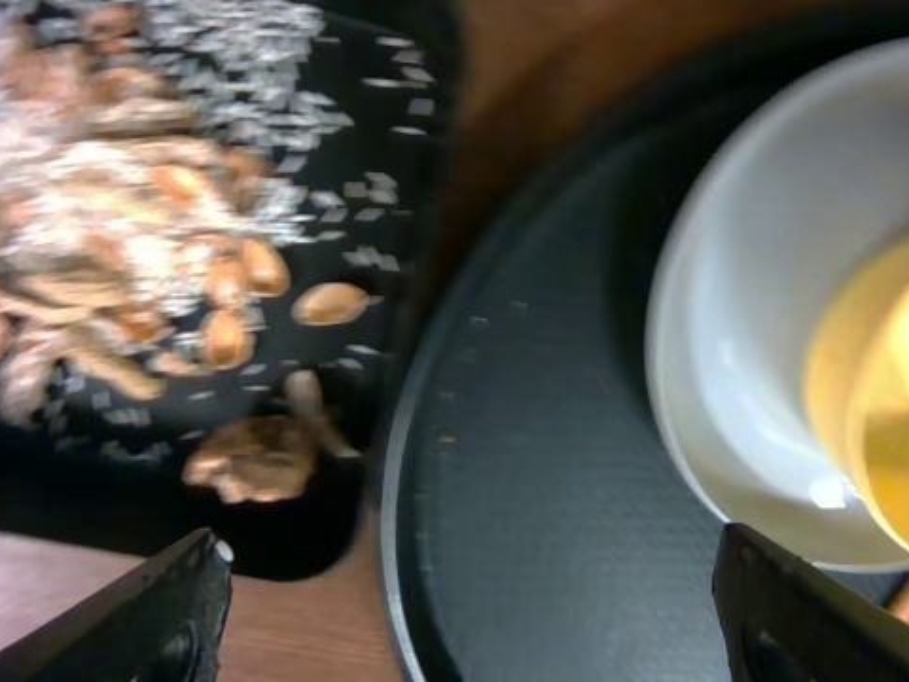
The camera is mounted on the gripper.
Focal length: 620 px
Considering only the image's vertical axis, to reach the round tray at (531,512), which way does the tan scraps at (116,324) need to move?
down
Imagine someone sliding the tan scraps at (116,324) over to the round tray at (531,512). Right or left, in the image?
right
